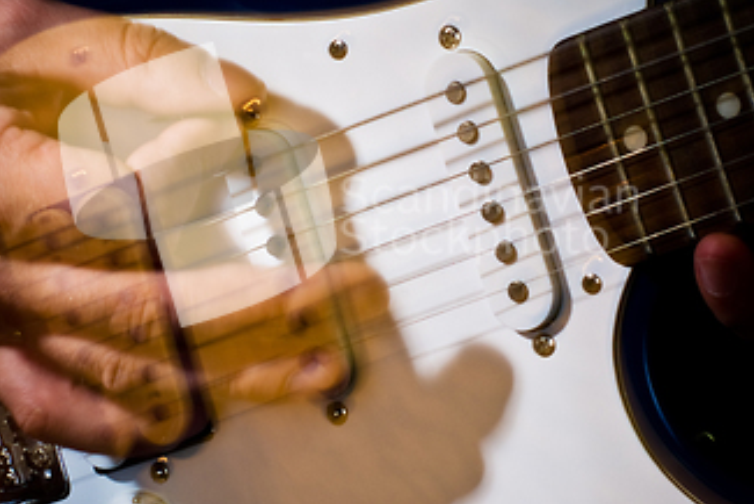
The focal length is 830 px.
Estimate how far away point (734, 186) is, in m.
0.197
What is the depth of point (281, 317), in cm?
22.2
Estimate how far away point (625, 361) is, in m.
0.210
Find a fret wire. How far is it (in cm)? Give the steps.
Location: (653, 119)
Opposite edges: (620, 22), (692, 238)
Apparent size = √((692 - 620)² + (238 - 22)²) = 228 px
Actual size ≈ 5.5 cm
Depth = focal length · actual size / apparent size = 830 · 5.5 / 228 = 20.0 cm
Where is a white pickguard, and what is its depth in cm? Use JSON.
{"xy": [451, 351], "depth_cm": 21.9}
